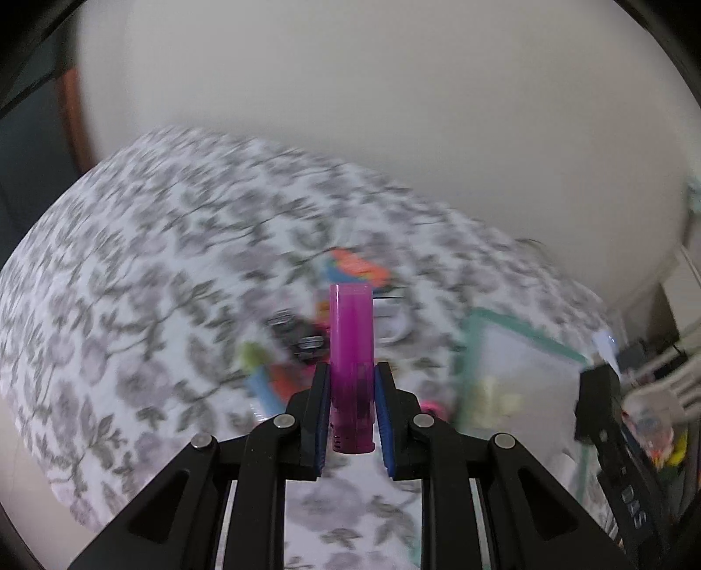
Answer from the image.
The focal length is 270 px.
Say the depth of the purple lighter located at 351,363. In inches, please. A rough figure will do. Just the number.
5
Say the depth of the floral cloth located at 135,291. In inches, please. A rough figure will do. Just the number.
10
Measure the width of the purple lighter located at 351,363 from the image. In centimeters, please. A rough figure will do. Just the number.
2
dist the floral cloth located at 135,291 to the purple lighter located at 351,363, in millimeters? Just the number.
297
